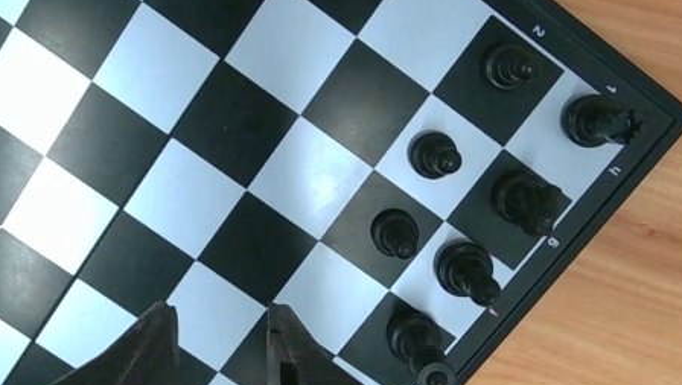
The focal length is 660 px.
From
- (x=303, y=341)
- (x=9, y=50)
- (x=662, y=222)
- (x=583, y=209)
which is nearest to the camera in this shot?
(x=303, y=341)

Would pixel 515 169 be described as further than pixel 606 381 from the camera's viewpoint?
No

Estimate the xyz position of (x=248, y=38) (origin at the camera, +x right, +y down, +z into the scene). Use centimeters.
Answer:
(-3.1, -5.1, 21.9)

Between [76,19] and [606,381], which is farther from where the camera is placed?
[606,381]

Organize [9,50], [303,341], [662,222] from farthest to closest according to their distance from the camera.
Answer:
[662,222], [9,50], [303,341]

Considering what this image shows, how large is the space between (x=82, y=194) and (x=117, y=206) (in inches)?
0.52

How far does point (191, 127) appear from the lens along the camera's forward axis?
22.2 centimetres

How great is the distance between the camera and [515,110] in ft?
0.765

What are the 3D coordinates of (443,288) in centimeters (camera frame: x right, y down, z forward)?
(3.5, 3.4, 23.7)

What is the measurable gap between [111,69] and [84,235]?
0.196 ft

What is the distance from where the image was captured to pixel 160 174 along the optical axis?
224 mm

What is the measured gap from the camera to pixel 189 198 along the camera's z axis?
22.7 cm

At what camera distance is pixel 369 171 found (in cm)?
23.2

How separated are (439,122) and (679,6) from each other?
9.5cm

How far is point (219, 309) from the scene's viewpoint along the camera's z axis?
23.5 cm

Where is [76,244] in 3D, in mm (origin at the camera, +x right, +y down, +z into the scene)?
(-96, 18, 226)

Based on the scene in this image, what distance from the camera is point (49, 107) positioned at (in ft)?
0.709

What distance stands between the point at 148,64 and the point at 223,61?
0.025m

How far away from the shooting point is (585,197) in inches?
9.54

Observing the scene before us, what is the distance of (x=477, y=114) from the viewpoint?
0.232 metres

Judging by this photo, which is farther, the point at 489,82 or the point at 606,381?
the point at 606,381

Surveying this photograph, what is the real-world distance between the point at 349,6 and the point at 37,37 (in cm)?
10.5
